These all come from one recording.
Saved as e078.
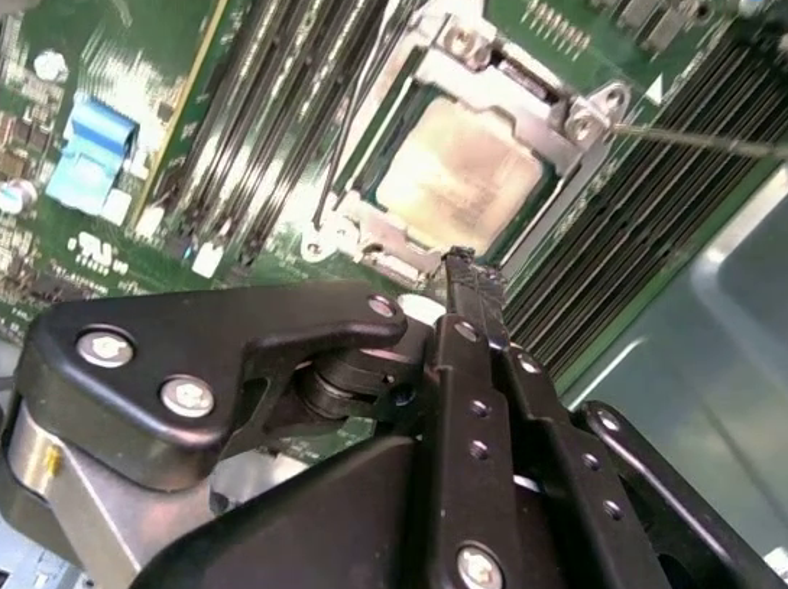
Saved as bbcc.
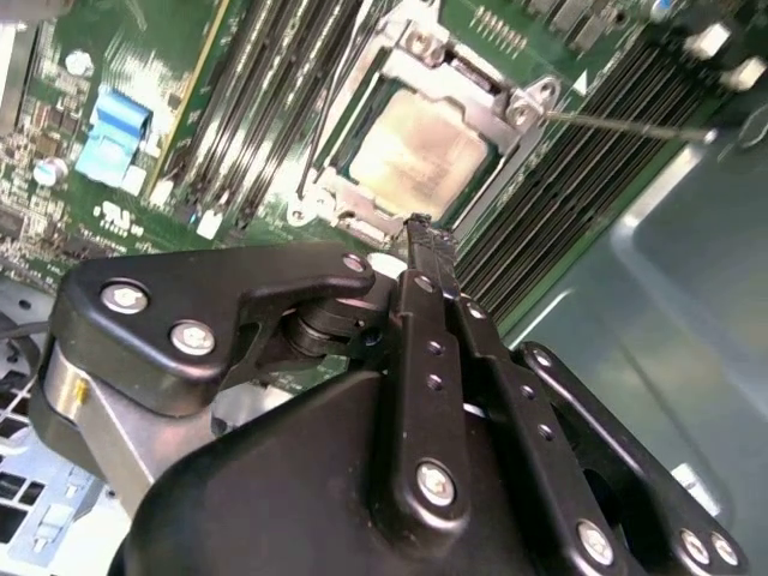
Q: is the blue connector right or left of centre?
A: left
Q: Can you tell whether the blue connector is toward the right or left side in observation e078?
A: left
